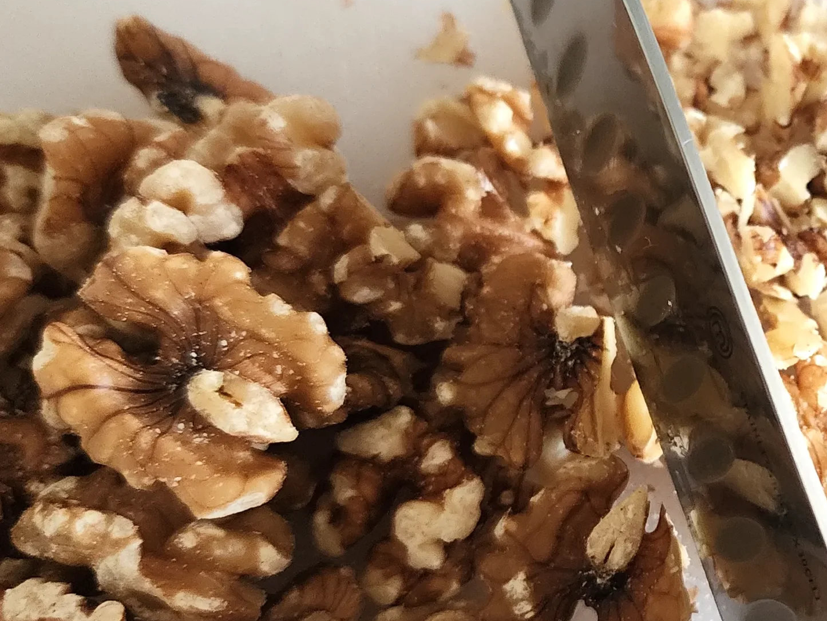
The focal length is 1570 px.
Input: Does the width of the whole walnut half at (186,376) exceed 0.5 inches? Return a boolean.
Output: true
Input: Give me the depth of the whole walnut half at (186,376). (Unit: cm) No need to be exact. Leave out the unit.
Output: 17
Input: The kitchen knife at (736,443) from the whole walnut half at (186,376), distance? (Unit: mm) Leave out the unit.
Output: 59
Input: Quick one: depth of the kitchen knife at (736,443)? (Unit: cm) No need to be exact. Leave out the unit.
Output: 17
